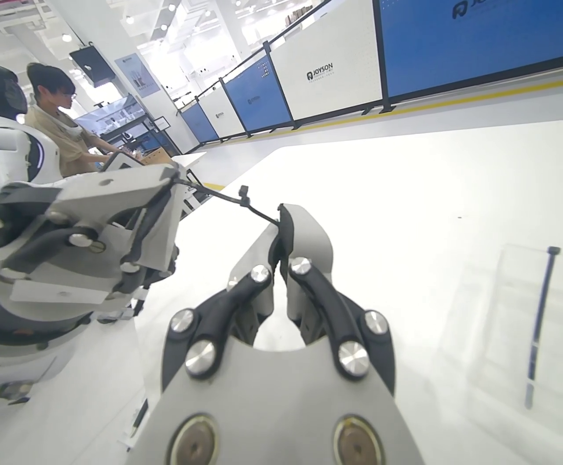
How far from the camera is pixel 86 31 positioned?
260.6cm

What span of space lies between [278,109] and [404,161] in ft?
9.822

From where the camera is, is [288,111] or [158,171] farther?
[288,111]

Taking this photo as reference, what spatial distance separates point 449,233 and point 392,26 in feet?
7.310

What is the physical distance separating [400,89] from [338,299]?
2.476m

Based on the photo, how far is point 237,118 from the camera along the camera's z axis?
3520 mm

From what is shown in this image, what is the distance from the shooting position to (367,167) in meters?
0.384

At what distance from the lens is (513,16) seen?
1.270 metres

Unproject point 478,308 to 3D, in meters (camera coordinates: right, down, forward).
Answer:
(0.157, 0.076, 0.166)

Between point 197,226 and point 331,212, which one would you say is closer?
point 331,212

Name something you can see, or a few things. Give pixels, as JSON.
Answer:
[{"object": "zip tie", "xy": [220, 197]}]

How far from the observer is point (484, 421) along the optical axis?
0.123 meters

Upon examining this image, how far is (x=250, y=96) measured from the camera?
3018 mm

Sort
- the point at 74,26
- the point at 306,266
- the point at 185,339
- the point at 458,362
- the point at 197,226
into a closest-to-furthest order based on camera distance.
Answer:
the point at 185,339 < the point at 306,266 < the point at 458,362 < the point at 197,226 < the point at 74,26

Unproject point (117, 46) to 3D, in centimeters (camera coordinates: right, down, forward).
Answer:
(-261.6, -256.4, 289.1)

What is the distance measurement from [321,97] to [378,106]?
2.242 ft

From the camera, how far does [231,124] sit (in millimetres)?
3727

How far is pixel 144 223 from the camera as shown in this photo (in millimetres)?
93
